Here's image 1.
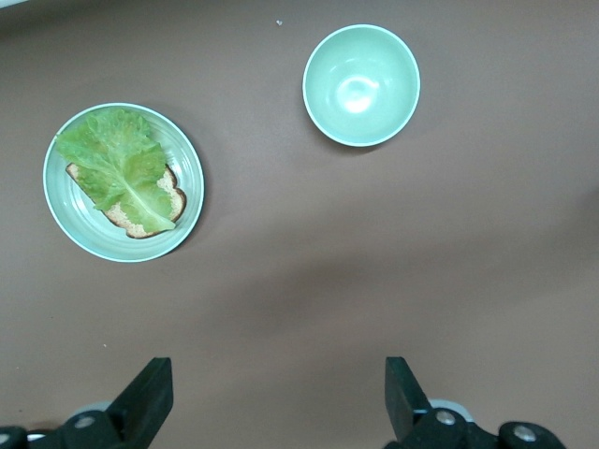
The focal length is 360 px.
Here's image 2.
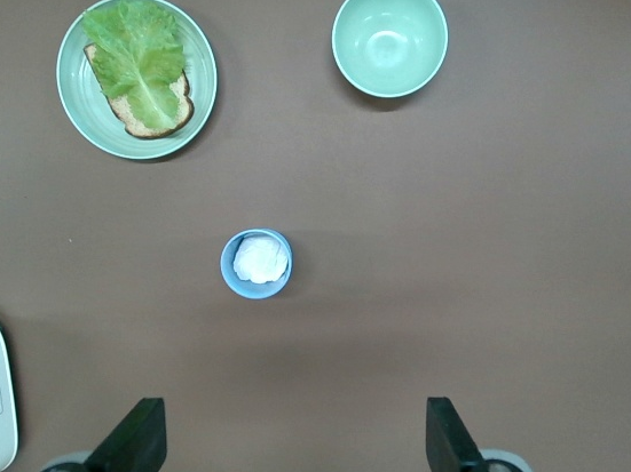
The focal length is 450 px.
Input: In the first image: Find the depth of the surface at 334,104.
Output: 454 millimetres
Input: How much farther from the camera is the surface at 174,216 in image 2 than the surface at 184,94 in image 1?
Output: 135 millimetres
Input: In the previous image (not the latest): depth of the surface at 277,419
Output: 532 millimetres
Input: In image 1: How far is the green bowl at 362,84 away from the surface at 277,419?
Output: 482 millimetres
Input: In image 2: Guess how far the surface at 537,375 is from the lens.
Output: 605 millimetres
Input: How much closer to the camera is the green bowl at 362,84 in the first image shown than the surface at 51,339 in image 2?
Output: 167 millimetres
